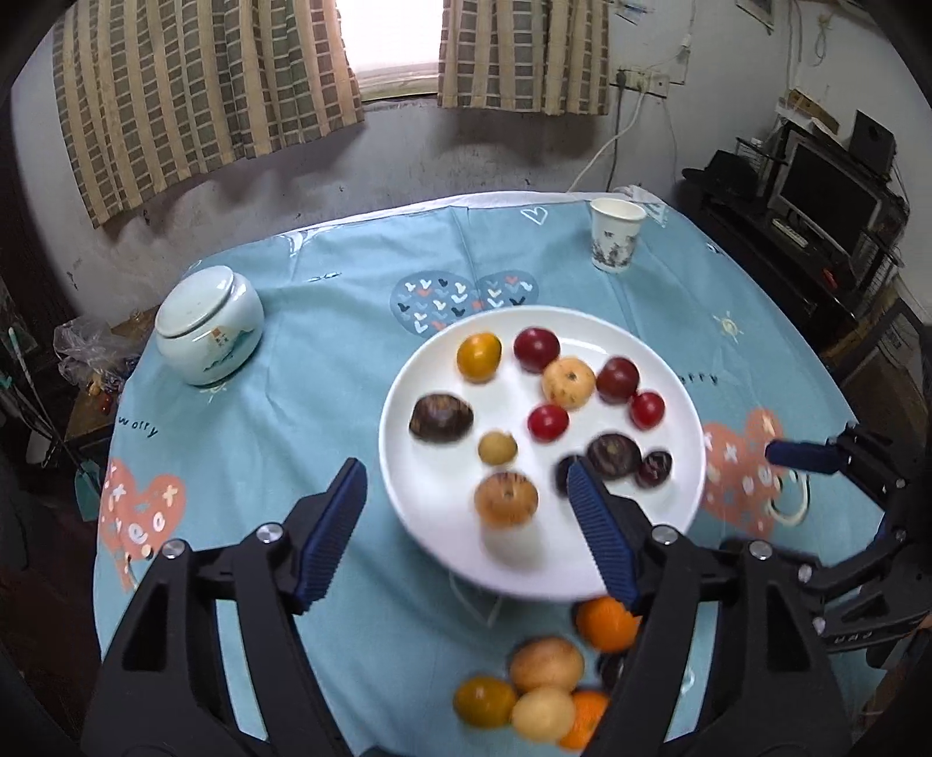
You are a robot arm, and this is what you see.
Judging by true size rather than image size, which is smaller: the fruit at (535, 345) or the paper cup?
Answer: The fruit
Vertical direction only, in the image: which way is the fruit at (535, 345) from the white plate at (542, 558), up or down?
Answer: Up
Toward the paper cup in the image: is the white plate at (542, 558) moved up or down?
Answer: Up
